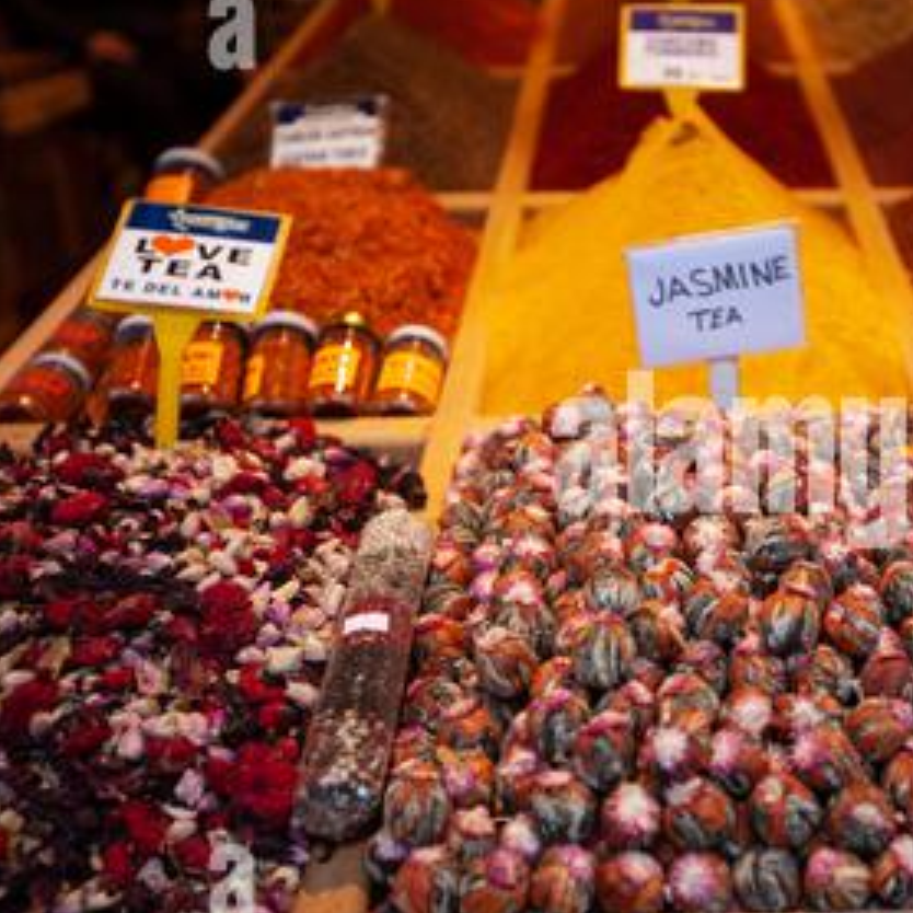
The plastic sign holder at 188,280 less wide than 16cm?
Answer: Yes.
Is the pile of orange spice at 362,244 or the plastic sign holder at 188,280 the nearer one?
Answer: Should be the plastic sign holder.
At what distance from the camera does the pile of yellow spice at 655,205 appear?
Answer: About 126.8cm.
